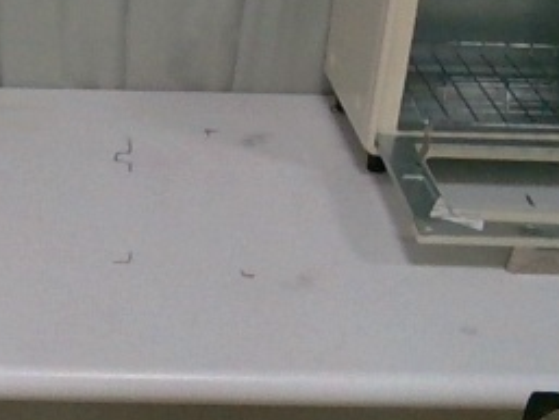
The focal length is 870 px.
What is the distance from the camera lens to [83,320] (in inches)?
21.58

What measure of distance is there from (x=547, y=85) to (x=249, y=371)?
0.462m

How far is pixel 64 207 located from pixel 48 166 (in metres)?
0.080

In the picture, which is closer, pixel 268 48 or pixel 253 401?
pixel 253 401

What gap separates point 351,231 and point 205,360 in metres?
0.201

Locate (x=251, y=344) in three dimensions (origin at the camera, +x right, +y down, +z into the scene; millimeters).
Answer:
(-19, 84, 544)

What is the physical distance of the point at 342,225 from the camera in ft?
2.284

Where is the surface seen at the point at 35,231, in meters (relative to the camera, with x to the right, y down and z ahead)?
(-0.185, 0.016, 0.642)

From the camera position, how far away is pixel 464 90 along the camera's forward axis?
0.820 m

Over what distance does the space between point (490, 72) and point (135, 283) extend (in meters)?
0.443

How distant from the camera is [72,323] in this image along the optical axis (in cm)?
54.4

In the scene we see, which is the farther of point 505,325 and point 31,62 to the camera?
point 31,62

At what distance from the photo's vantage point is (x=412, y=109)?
2.510 feet

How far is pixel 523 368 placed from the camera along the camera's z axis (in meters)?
0.549

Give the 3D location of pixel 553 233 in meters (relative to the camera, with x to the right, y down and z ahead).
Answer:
(0.179, 0.017, 0.612)

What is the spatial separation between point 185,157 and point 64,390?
32.6 cm

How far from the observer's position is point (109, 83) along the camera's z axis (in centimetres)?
87.6

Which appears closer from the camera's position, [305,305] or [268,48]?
[305,305]

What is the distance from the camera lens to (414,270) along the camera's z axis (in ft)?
2.096

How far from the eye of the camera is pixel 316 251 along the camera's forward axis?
65.3 centimetres

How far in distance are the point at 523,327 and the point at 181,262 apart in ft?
0.758
